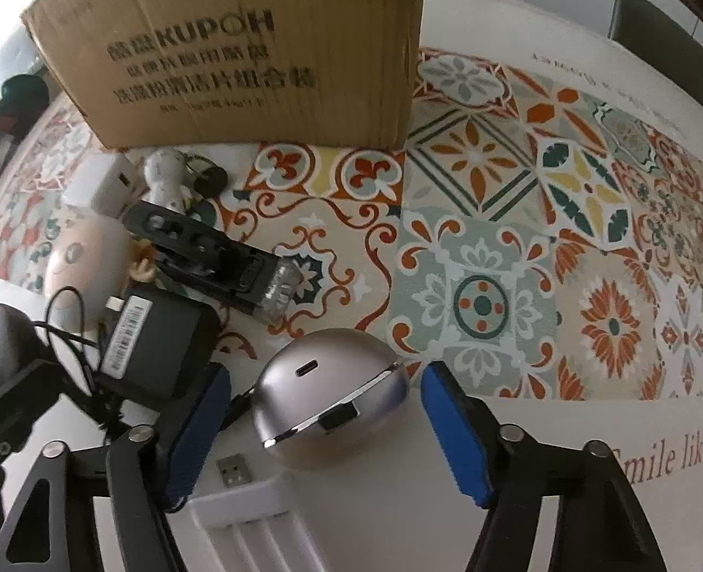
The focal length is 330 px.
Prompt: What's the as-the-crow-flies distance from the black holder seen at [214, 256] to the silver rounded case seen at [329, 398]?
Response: 7.1 cm.

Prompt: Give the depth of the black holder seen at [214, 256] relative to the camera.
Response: 12.4 cm.

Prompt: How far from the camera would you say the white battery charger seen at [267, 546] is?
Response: 10.7 cm.

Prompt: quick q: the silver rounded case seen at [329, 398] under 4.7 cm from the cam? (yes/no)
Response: No.

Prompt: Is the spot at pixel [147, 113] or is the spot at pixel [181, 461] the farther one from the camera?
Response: The spot at pixel [147, 113].

